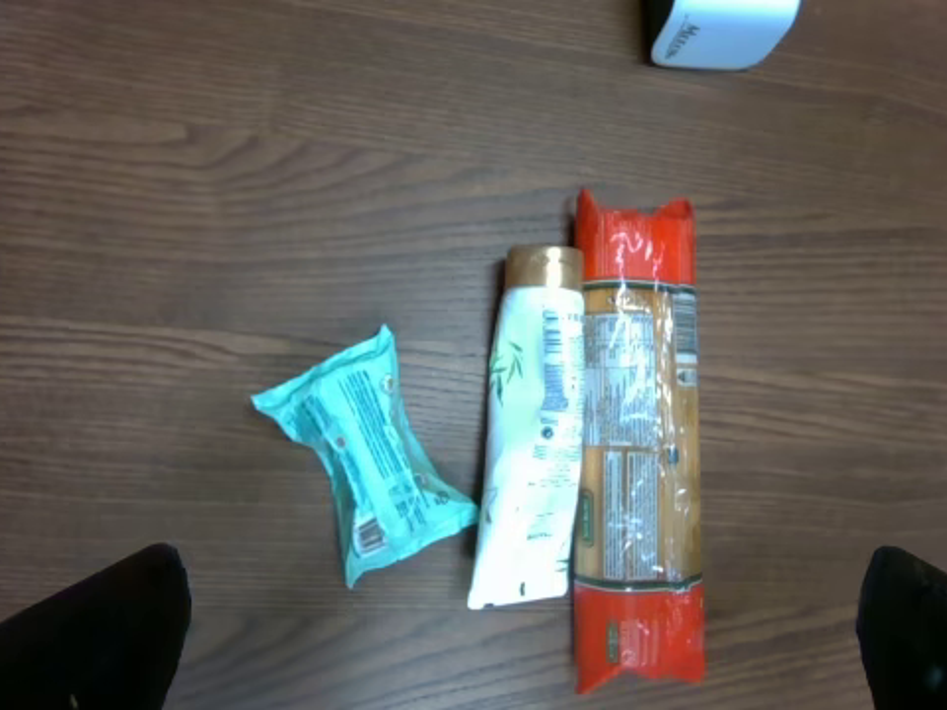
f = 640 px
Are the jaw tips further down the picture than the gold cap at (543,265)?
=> Yes.
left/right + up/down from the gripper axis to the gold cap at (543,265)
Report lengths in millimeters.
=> To line the gripper up with the gold cap at (543,265) in its own frame, it should move 18 millimeters to the right and 45 millimeters down.
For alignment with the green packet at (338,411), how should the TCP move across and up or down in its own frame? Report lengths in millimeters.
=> You'd move 96 millimeters to the left and 111 millimeters down.
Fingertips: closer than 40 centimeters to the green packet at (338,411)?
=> yes
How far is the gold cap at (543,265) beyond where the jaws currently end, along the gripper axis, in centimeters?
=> About 29.1 centimeters.
